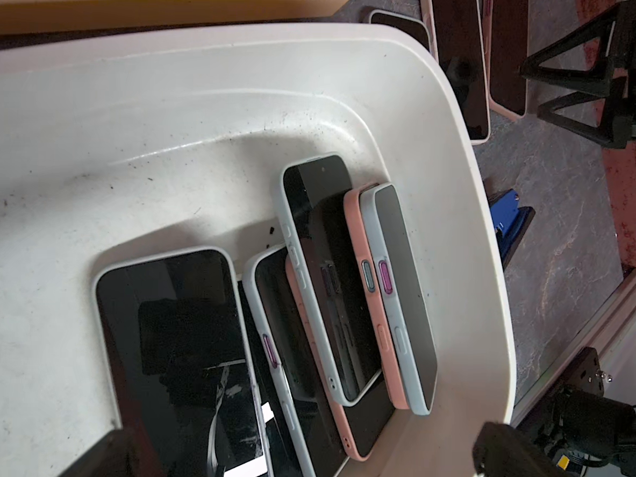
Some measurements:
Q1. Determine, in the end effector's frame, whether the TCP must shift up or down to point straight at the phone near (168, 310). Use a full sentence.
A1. In gripper coordinates, pointing straight at the phone near (168, 310) requires the gripper to move down.

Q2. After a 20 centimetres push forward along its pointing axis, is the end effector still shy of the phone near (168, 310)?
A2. No

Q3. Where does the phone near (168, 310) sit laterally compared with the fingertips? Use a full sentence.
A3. The lateral shift required before the jaws line up with the phone near (168, 310) is 7.7 centimetres left.

